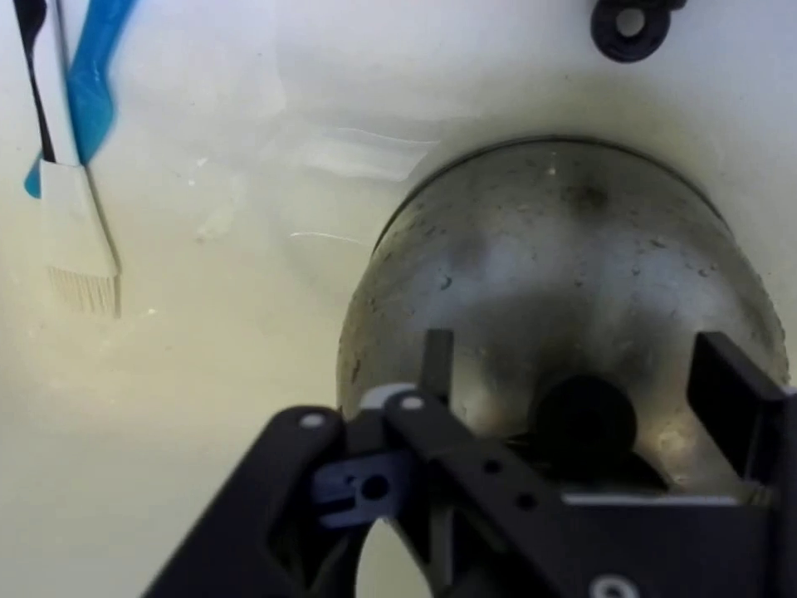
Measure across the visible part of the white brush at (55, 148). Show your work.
Actual size ≈ 13.8 cm
Edges: (33, 49), (92, 312)
Size in the image = √((92 − 33)² + (312 − 49)²) = 270 px
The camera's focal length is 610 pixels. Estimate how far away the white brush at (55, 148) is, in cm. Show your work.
Distance from the camera = focal length × actual size / size in the image = 610 × 13.8 / 270 = 31.2 cm
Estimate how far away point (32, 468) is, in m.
0.344
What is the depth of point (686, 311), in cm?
18.9
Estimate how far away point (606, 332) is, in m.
0.178
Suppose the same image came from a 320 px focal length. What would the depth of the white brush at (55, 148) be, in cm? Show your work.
Distance from the camera = focal length × actual size / size in the image = 320 × 13.8 / 270 = 16.4 cm
